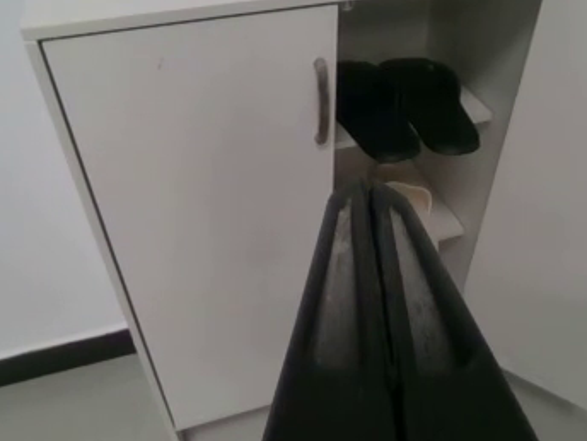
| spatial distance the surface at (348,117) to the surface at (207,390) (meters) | 0.396 |
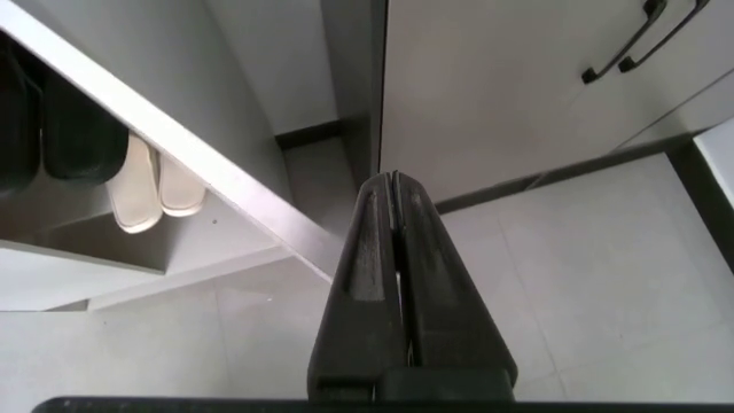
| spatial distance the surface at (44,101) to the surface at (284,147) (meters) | 0.711 |
